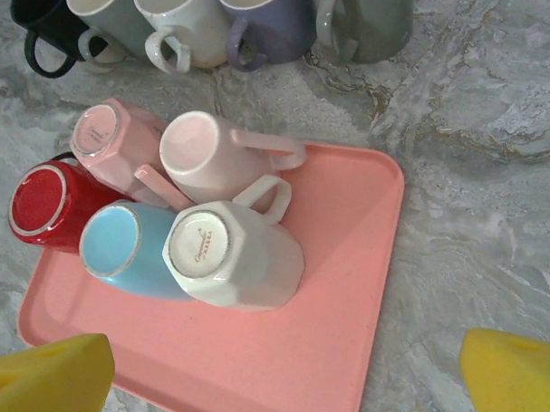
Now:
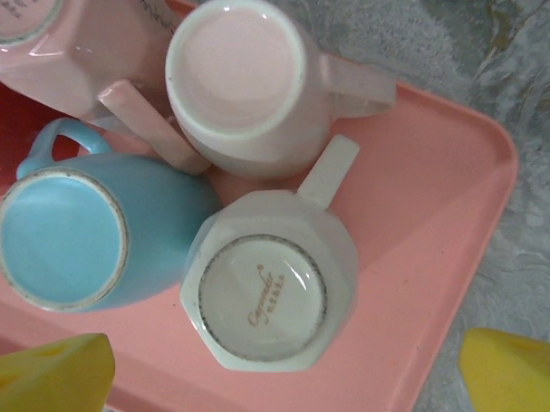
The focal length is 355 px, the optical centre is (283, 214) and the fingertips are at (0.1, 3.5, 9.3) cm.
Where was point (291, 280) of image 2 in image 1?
[214, 233]
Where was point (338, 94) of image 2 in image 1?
[251, 148]
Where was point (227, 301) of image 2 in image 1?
[184, 250]
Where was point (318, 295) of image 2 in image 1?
[226, 236]
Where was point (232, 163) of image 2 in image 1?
[197, 193]
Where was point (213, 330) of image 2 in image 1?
[176, 266]
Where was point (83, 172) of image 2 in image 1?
[122, 204]
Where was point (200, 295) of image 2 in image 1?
[169, 247]
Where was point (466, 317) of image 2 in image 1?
[402, 296]
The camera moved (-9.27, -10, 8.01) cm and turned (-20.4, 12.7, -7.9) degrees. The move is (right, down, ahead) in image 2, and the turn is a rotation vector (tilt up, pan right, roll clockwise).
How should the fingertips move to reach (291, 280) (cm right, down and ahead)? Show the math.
In image 1: (214, 233)
Lens distortion: small
Without the rotation = (214, 233) rotated by (20.4, -12.7, 7.9) degrees = (128, 82)
Disparity in y = 82 - 280 = -198 px
Pixels from centre = 82 - 214 = -132 px
Depth = (focal length * move down - pixels from centre * move ahead) / disparity = (355 * (-10) - (-132) * 8.01) / (-198) = (-3550 - (-1057.32)) / (-198) = -2492.68 / (-198) = 12.6 cm
Right of the camera = (x - centre x) * depth / focal length = (291 - 283) * 12.6 / 355 = 0.3 cm
Down from the camera = (y - centre y) * depth / focal length = (280 - 214) * 12.6 / 355 = 2.3 cm
Offset = (right, down, depth) - fingertips = (0.3, 2.3, 12.6) - (0.1, 3.5, 9.3) = (0.2, -1.2, 3.3) cm
Between the fingers? no
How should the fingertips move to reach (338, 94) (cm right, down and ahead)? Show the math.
In image 1: (251, 148)
Lens distortion: small
Without the rotation = (251, 148) rotated by (20.4, -12.7, 7.9) degrees = (178, -17)
Disparity in x = 178 - 338 = -160 px
Pixels from centre = 178 - 283 = -105 px
Depth = (focal length * move right - pixels from centre * move ahead) / disparity = (355 * (-9.27) - (-105) * 8.01) / (-160) = (-3290.85 - (-841.05)) / (-160) = -2449.8 / (-160) = 15.3 cm
Right of the camera = (x - centre x) * depth / focal length = (338 - 283) * 15.3 / 355 = 2.4 cm
Down from the camera = (y - centre y) * depth / focal length = (94 - 214) * 15.3 / 355 = -5.2 cm
Offset = (right, down, depth) - fingertips = (2.4, -5.2, 15.3) - (0.1, 3.5, 9.3) = (2.3, -8.7, 6.0) cm
Between the fingers? no
